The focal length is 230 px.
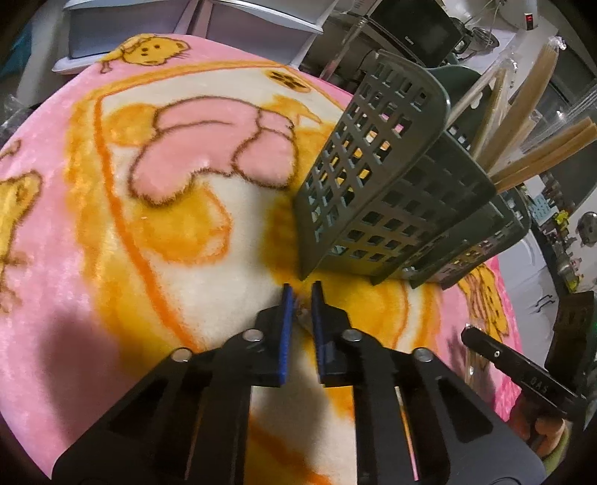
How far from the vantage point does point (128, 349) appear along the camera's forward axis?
0.071m

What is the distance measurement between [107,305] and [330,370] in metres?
0.099

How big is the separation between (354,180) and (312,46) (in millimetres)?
1080

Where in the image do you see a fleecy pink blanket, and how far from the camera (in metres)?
(112, 261), 0.086 metres

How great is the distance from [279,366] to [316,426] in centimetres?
5.8

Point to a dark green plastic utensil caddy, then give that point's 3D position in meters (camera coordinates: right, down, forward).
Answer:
(377,194), at (0.032, -0.017, 0.088)

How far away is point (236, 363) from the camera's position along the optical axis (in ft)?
0.213

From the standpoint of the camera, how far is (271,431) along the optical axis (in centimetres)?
7.8

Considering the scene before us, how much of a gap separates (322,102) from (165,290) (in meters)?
0.358

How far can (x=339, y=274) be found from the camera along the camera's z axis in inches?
5.83

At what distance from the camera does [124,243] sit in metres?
0.094

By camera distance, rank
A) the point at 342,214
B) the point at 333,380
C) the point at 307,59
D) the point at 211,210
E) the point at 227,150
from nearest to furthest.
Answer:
the point at 333,380 < the point at 342,214 < the point at 211,210 < the point at 227,150 < the point at 307,59

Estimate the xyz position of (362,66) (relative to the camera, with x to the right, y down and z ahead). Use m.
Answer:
(0.358, -0.956, 0.984)

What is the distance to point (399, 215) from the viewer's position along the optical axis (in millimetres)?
101

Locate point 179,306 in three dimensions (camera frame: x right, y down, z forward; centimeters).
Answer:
(-5.5, 3.2, 9.4)

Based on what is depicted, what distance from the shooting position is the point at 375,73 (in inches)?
3.73

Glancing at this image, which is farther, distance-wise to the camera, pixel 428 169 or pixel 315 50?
pixel 315 50

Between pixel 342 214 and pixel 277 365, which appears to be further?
pixel 342 214

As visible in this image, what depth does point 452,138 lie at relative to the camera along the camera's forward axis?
0.065 m
